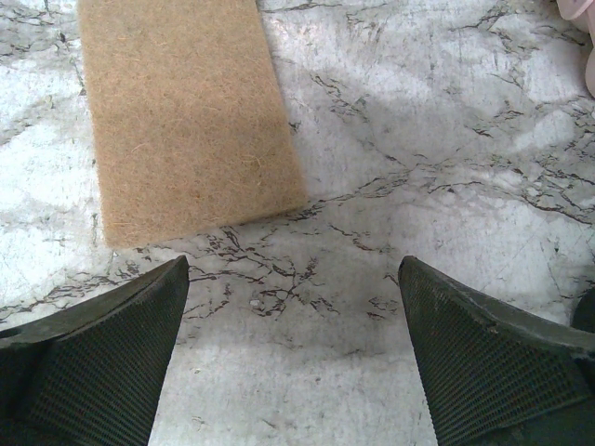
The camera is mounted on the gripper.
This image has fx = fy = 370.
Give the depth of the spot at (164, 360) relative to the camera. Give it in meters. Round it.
It's 0.12 meters away.
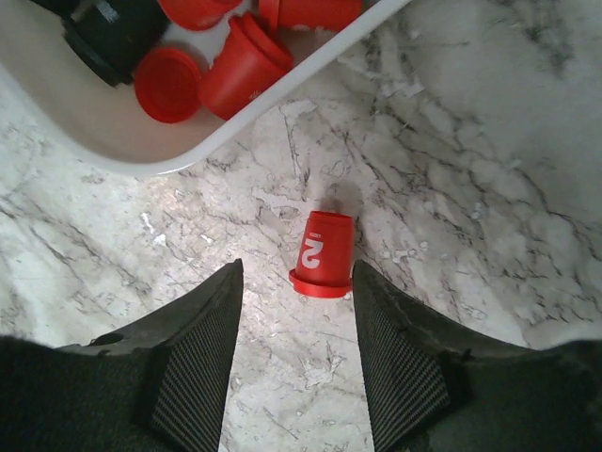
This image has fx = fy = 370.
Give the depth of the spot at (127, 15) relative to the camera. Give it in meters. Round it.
It's 0.16 meters away.
